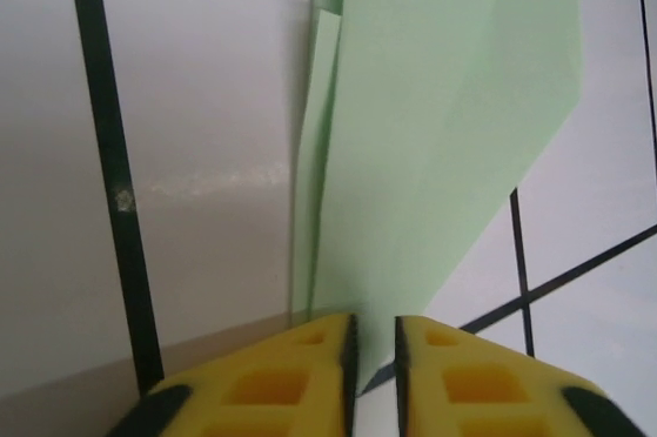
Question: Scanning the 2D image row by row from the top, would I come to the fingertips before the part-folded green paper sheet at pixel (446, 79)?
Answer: No

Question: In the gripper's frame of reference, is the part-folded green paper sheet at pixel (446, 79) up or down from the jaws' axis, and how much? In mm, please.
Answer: 40 mm up

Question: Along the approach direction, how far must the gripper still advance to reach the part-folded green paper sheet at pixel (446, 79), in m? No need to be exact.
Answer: About 0.05 m

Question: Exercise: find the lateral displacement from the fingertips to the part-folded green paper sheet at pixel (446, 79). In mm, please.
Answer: 18 mm right

